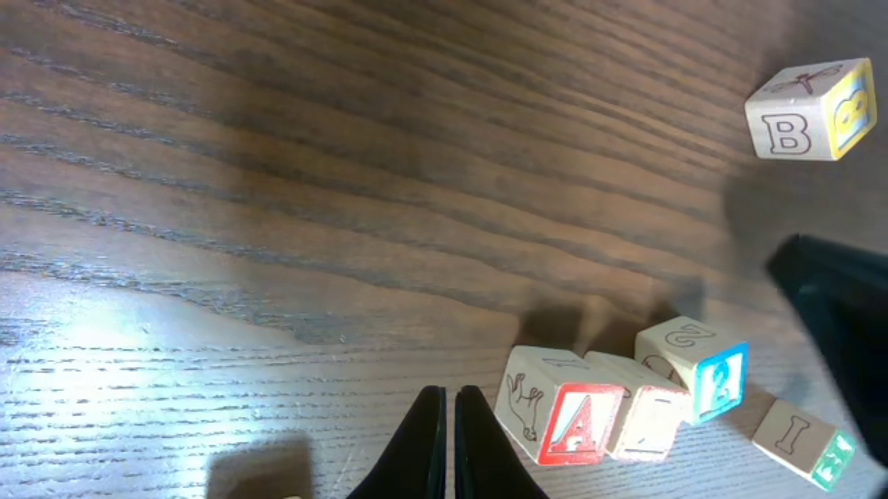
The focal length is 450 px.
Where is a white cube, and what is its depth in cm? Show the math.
Position in the image: (802, 442)
Opposite edges: (790, 467), (819, 420)
Size in the image = √((819 - 790)² + (467 - 420)²) = 55 px
Actual size ≈ 2.9 cm
Depth = focal length × actual size / size in the image = 450 × 2.9 / 55 = 23.7 cm
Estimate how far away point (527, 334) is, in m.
0.172
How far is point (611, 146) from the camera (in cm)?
16.8
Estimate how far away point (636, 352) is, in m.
0.196
